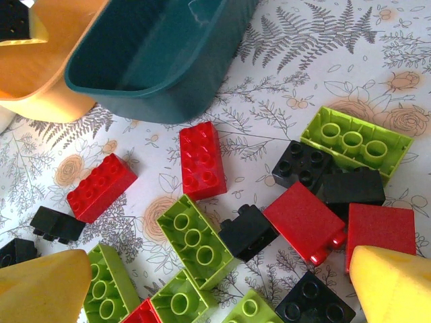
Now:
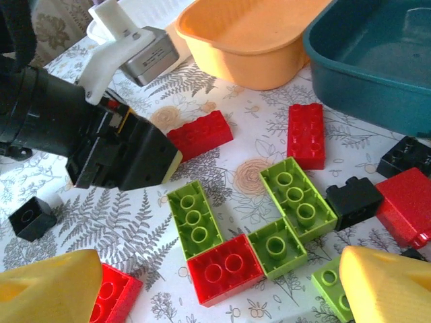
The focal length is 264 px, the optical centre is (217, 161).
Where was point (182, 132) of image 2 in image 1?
[80, 191]
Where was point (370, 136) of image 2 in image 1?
[266, 142]
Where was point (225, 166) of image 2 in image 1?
[133, 213]
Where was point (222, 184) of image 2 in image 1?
[132, 234]
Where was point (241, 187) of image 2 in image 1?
[151, 233]
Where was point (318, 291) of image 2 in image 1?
out of view
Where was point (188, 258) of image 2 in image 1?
out of view
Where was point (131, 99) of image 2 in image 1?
[35, 155]
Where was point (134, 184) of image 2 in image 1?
hidden
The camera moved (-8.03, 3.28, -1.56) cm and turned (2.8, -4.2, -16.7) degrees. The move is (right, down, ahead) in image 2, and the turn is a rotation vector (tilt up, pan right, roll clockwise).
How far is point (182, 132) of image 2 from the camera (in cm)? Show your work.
Same point in image 1: (80, 191)
Lens distortion: small
Without the rotation = (80, 191) rotated by (-2.8, 4.2, 16.7) degrees = (99, 166)
Disparity in x = 99 - 182 = -83 px
Pixels from centre = 99 - 217 = -118 px
Depth = (focal length * move right - pixels from centre * move ahead) / disparity = (264 * (-8.03) - (-118) * (-1.56)) / (-83) = (-2119.92 - 184.08) / (-83) = -2304 / (-83) = 27.8 cm
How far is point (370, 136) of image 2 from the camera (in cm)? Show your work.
Same point in image 1: (266, 142)
Lens distortion: small
Without the rotation = (266, 142) rotated by (-2.8, 4.2, 16.7) degrees = (288, 172)
Disparity in x = 288 - 370 = -82 px
Pixels from centre = 288 - 217 = 71 px
Depth = (focal length * move right - pixels from centre * move ahead) / disparity = (264 * (-8.03) - 71 * (-1.56)) / (-82) = (-2119.92 - (-110.76)) / (-82) = -2009.16 / (-82) = 24.5 cm
